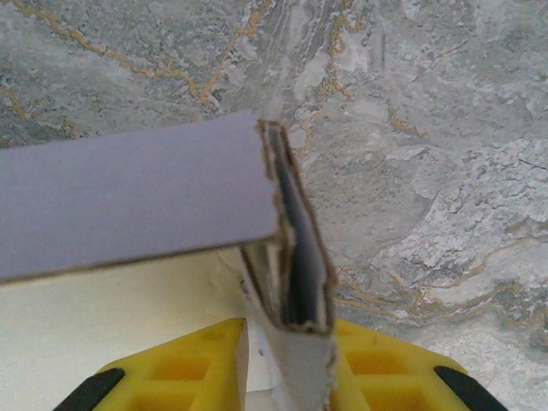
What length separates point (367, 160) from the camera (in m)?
0.124

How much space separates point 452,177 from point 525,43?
53mm

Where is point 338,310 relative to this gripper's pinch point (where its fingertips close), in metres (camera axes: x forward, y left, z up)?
(0.044, -0.025, -0.008)

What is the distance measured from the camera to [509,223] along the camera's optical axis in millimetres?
135

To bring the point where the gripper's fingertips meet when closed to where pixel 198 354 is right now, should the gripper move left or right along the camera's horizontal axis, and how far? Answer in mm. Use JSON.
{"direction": "left", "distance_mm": 18}

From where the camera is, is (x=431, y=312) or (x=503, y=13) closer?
(x=503, y=13)

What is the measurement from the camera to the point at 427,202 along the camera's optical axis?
13.0 cm

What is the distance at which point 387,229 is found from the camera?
0.131m

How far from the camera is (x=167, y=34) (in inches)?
4.28

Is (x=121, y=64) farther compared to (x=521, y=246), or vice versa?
(x=521, y=246)

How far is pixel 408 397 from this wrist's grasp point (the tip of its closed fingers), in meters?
0.041

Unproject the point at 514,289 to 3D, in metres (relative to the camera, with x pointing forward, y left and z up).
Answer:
(0.143, -0.103, -0.036)

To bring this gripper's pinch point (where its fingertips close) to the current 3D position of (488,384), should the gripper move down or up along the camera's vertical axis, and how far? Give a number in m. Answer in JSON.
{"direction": "down", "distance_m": 0.047}

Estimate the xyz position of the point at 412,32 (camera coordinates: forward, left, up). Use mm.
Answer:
(115, -48, 60)

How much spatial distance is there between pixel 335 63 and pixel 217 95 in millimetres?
42

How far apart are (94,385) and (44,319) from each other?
3.38 inches

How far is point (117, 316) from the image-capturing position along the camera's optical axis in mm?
127

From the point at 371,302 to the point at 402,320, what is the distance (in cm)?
1.7

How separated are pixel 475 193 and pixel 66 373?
178mm

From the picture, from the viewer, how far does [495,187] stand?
0.131m

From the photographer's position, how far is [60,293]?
122 millimetres

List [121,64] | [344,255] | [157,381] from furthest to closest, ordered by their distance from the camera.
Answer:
[344,255], [121,64], [157,381]

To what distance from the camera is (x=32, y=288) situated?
0.121m

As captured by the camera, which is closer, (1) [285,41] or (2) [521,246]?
(1) [285,41]

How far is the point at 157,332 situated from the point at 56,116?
0.087m

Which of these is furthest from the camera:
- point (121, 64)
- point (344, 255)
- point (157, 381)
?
point (344, 255)

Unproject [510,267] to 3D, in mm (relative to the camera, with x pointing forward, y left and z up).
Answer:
(140, -99, -26)
